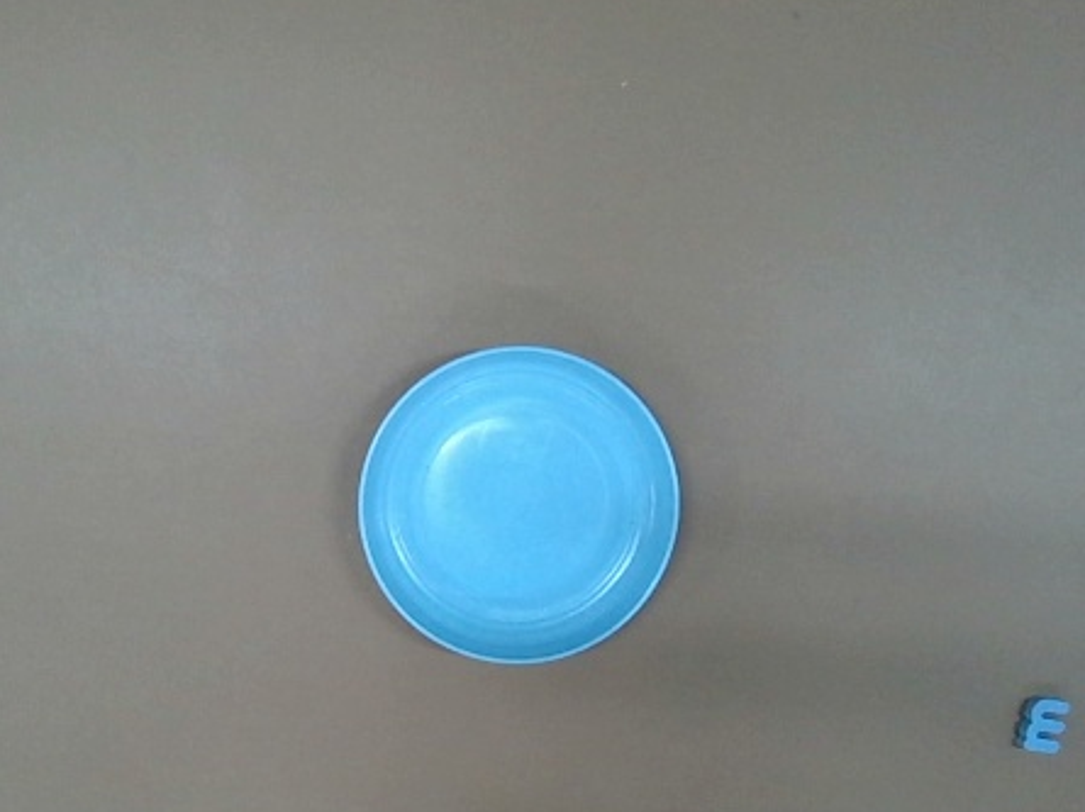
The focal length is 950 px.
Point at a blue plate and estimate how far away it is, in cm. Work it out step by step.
Location: (520, 493)
Edge pixels: (359, 504), (679, 504)
Apparent span = 679 - 359 = 320 px
True span ≈ 20.0 cm
Distance from the camera = focal length * true span / apparent span = 950 * 20.0 / 320 = 59.4 cm
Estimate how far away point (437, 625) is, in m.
0.61
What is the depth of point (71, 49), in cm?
57.6
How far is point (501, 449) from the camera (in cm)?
60.5
